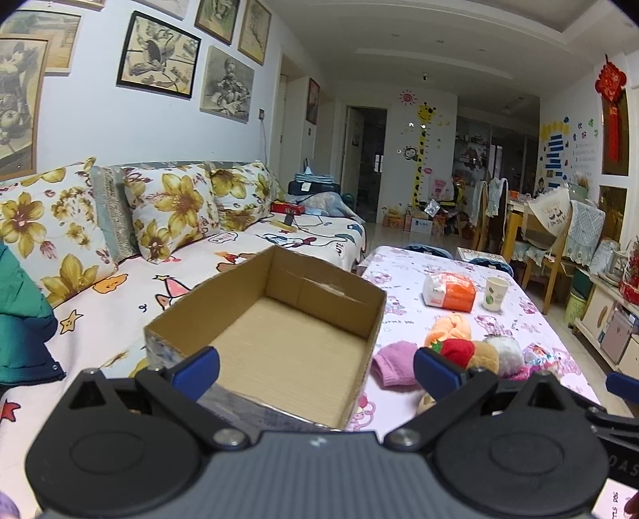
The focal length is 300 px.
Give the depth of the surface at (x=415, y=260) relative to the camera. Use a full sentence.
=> The surface at (x=415, y=260) sits 0.967 metres from the camera.
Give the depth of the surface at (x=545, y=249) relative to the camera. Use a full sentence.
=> The surface at (x=545, y=249) sits 1.552 metres from the camera.
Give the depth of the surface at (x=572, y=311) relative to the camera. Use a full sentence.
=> The surface at (x=572, y=311) sits 1.363 metres from the camera.
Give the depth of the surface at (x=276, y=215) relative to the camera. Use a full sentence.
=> The surface at (x=276, y=215) sits 1.766 metres from the camera.
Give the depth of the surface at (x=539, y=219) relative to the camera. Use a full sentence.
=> The surface at (x=539, y=219) sits 1.468 metres from the camera.
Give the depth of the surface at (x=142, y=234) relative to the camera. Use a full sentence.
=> The surface at (x=142, y=234) sits 0.869 metres from the camera.
